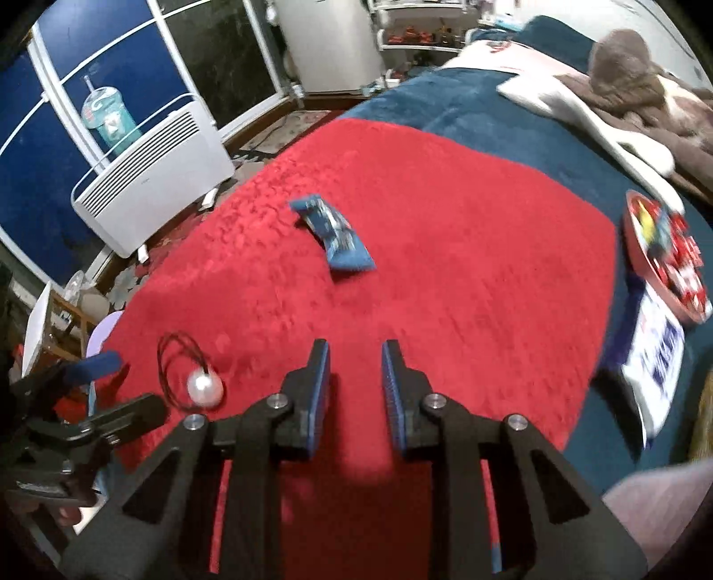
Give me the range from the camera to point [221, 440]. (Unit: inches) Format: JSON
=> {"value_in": 2.6}
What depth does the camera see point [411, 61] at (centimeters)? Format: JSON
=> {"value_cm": 123.2}
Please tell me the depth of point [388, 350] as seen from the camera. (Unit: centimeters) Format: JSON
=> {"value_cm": 10.9}
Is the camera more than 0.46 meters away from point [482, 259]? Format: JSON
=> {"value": false}
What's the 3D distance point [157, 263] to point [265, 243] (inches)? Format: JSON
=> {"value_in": 46.9}
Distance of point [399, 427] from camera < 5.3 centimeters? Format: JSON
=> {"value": false}
